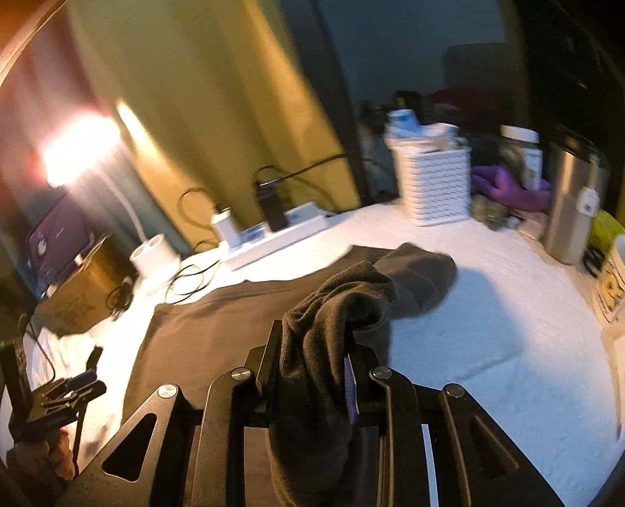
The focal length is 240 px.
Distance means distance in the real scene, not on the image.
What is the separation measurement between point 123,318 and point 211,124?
0.408 meters

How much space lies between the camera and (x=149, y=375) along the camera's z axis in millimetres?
251

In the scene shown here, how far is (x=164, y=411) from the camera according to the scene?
52 millimetres

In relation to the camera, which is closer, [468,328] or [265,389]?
[265,389]

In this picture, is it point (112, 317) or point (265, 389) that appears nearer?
point (265, 389)

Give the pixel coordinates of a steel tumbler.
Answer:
(574, 207)

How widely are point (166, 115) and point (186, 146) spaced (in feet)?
0.212

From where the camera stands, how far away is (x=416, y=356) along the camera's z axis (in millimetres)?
198

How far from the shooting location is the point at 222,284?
0.371m

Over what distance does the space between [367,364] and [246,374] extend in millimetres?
45

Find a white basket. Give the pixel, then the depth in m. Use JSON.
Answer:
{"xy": [434, 187], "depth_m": 0.287}

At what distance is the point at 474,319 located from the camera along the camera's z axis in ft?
0.661

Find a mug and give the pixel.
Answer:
[613, 289]

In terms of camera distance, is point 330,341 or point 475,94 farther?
point 475,94

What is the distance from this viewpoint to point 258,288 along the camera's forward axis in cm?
31.4

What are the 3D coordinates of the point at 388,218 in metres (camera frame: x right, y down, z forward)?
(0.127, -0.079, 0.371)

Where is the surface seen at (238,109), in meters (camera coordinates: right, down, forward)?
(-0.112, -0.244, 0.302)

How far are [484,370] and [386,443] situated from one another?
185 mm

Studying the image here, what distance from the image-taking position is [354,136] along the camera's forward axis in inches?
13.26

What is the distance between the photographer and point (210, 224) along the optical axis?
420 mm
